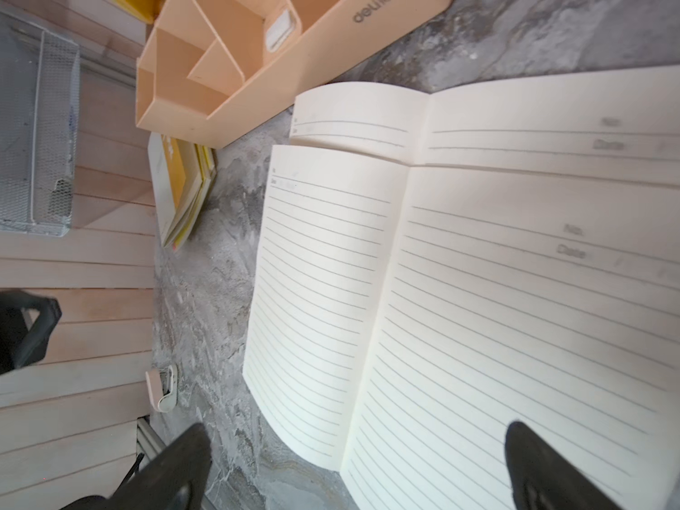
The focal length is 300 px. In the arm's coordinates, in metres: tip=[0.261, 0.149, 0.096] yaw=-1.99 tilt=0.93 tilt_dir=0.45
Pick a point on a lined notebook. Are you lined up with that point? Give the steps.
Lined notebook: at (520, 240)
Spot straight below the gripper: (481, 385)
Gap right in the image ≈ 0.020 m
Gap up in the image ≈ 0.067 m
Image right, in the arm's axes = (cos(yaw), sin(yaw)) = (cos(-1.99), sin(-1.99)) = (-0.407, -0.913)
Image up, in the arm's axes = (-sin(yaw), cos(yaw)) = (0.913, -0.407)
Move = gap right × image right + gap up × image up = 0.020 × (-0.407, -0.913) + 0.067 × (0.913, -0.407) = (0.053, -0.046) m
New position = tip + move = (0.261, 0.149) + (0.053, -0.046) = (0.314, 0.103) m
Distance to move = √(0.053² + (-0.046)²) = 0.070 m
Lined up (within 0.02 m)? 0.070 ≥ 0.02, so no
